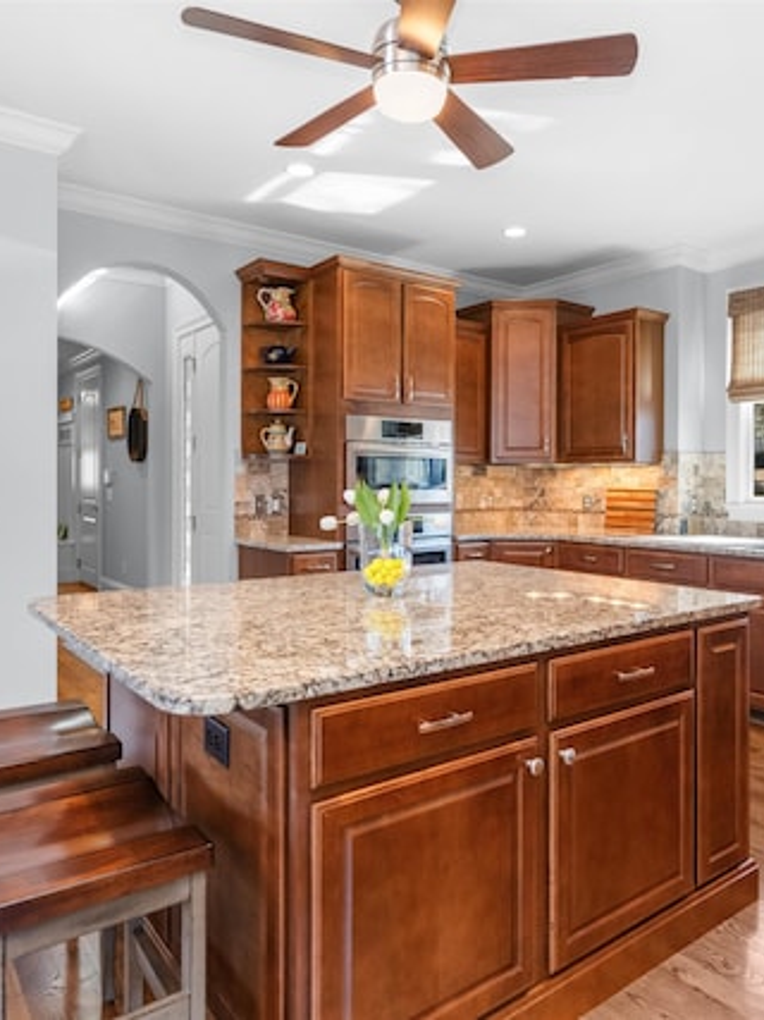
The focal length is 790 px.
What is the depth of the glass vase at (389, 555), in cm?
231.4
